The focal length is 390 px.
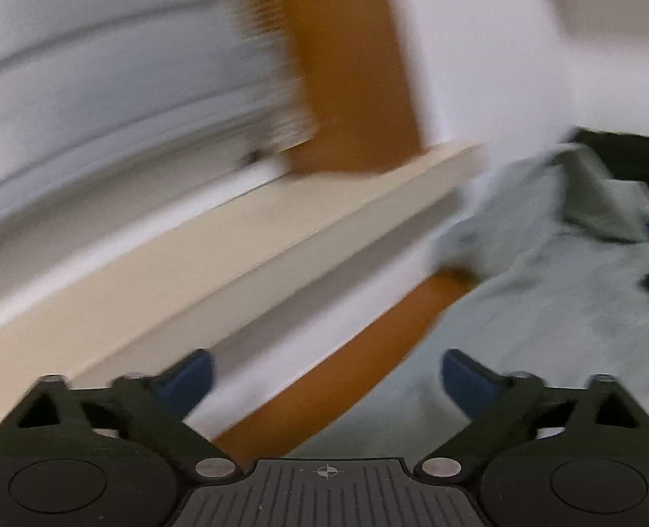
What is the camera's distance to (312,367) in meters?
0.27

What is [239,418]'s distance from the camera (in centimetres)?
23.8

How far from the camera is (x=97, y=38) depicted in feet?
0.62

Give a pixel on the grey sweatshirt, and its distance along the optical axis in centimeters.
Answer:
[578,321], 21.5 centimeters

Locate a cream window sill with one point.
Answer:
[196,259]

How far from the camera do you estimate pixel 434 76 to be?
0.31m

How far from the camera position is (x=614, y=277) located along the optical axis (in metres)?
0.24

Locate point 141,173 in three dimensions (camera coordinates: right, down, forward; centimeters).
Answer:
(-13.0, -6.4, 25.0)

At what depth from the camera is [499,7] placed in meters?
0.37

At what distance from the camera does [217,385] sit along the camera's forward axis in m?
0.23

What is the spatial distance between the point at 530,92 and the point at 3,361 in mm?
612

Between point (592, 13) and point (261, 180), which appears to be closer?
point (261, 180)

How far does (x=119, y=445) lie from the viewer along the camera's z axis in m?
0.06

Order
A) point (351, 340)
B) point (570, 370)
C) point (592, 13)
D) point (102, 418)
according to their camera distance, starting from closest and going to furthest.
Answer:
point (102, 418) < point (570, 370) < point (351, 340) < point (592, 13)

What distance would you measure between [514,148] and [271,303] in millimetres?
386

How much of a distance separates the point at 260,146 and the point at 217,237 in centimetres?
11.8

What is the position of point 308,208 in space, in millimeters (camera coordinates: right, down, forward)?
(-10, -34, 238)

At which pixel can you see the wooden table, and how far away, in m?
(351, 367), 0.263 m

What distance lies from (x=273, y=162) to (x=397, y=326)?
172 millimetres

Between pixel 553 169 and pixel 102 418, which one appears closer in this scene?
pixel 102 418
